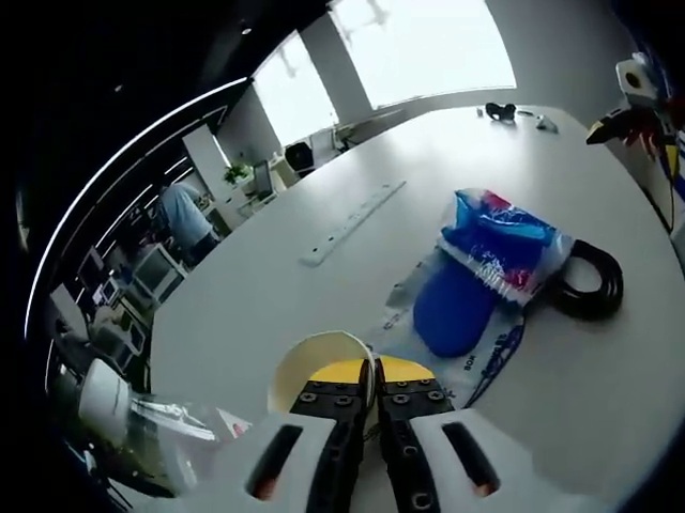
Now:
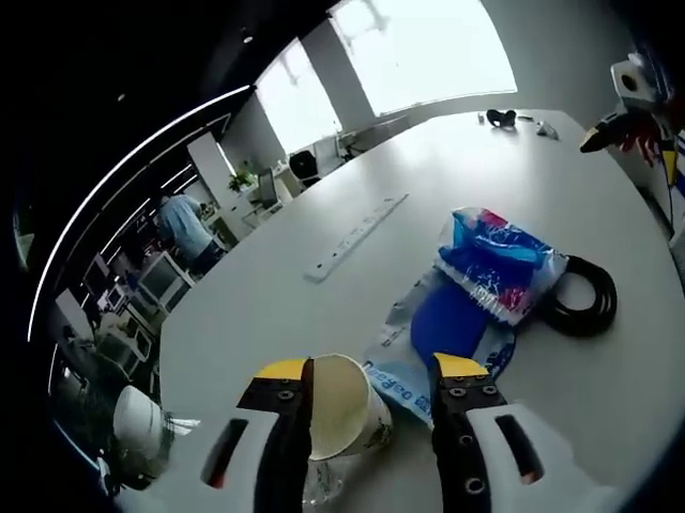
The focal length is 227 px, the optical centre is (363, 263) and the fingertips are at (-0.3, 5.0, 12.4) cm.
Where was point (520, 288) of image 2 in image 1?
[527, 268]
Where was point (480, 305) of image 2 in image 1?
[486, 285]
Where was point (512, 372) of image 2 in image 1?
[521, 355]
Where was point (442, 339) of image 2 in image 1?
[447, 321]
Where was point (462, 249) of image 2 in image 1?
[466, 229]
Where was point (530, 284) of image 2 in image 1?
[538, 264]
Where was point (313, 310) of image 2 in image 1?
[308, 294]
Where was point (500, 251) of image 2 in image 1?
[506, 229]
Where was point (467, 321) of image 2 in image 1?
[473, 301]
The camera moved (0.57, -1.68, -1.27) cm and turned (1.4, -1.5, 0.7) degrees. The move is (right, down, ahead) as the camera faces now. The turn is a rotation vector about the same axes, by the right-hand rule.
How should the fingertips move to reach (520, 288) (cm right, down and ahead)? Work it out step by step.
Match in image 1: (527, 268)
Lens distortion: too large to triangulate
Depth by eye ≈ 16.9 cm
Right of the camera ≈ 14.2 cm
Down from the camera ≈ 2.3 cm
Offset = (right, down, depth) - fingertips = (14.2, 2.3, 16.9) - (-0.3, 5.0, 12.4) = (14.5, -2.7, 4.5) cm
Between the fingers? no
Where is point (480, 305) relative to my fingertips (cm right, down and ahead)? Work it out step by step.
Match in image 1: (486, 285)
Lens distortion: too large to triangulate
Depth by eye ≈ 20.1 cm
Right of the camera ≈ 11.5 cm
Down from the camera ≈ 4.2 cm
Offset = (right, down, depth) - fingertips = (11.5, 4.2, 20.1) - (-0.3, 5.0, 12.4) = (11.8, -0.8, 7.7) cm
Between the fingers? no
